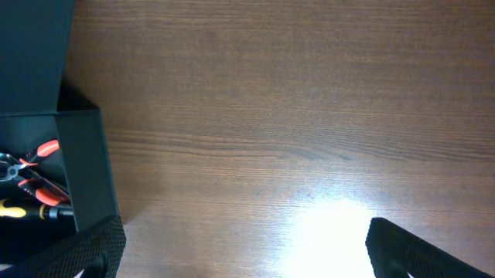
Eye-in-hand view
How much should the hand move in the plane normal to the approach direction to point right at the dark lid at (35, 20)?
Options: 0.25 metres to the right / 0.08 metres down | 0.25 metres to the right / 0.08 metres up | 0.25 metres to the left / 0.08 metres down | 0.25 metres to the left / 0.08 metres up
0.25 metres to the left / 0.08 metres up
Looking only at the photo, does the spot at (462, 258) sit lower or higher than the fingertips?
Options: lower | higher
lower
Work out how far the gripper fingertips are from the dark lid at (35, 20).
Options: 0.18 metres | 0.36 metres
0.36 metres
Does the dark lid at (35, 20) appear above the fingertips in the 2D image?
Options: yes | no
yes
